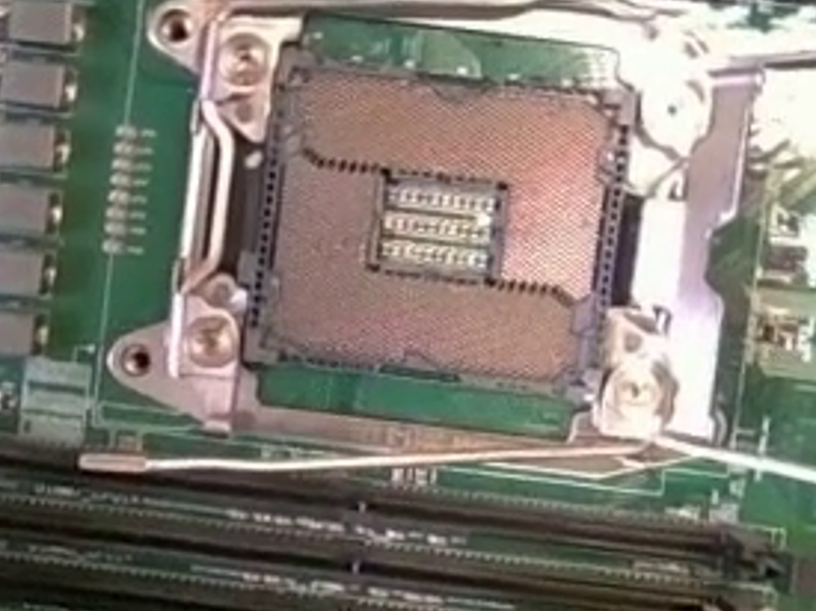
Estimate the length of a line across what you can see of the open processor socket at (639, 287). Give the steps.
Actual size: about 7.4 cm
Edge pixels: (620, 454), (672, 3)
Size in pixels = sqrt((672 - 620)^2 + (454 - 3)^2) = 454 px
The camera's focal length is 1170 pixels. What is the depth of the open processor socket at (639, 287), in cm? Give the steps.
Depth = focal length * actual size / size in pixels = 1170 * 7.4 / 454 = 19.1 cm
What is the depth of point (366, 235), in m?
0.193
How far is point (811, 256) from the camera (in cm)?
19.3
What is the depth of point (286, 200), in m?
0.194
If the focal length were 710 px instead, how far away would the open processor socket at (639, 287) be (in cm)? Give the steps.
Depth = focal length * actual size / size in pixels = 710 * 7.4 / 454 = 11.6 cm
